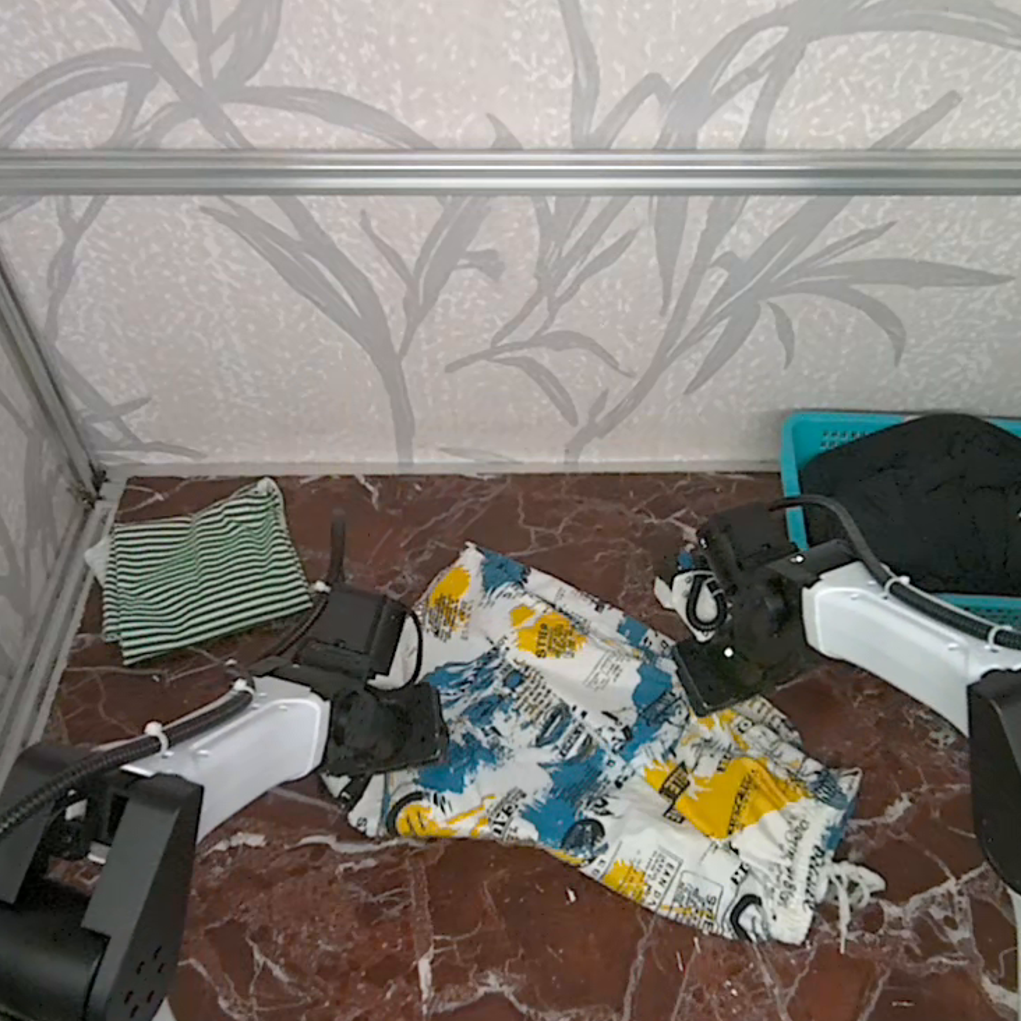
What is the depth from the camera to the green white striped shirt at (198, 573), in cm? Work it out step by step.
True span ≈ 20.3 cm
Edges: (104, 603), (291, 543)
Span in pixels = √((291 - 104)² + (603 - 543)²) = 196 px
Focal length ≈ 1030 px
Depth = focal length · true span / span in pixels = 1030 · 20.3 / 196 = 106.7 cm
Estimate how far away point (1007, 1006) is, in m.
0.848
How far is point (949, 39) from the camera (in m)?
0.904
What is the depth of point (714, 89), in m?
0.932
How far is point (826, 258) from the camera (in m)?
1.069
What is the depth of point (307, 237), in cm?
104.3
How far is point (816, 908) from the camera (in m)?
0.865
